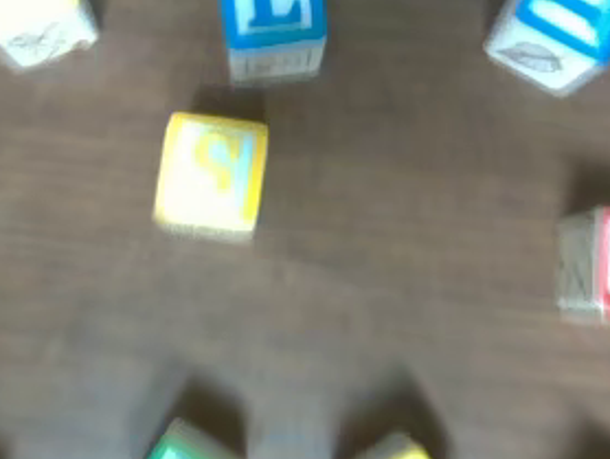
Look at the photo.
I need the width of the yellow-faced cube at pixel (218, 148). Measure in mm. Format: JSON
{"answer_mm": 30}
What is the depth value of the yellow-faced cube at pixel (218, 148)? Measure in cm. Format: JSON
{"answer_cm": 21.3}
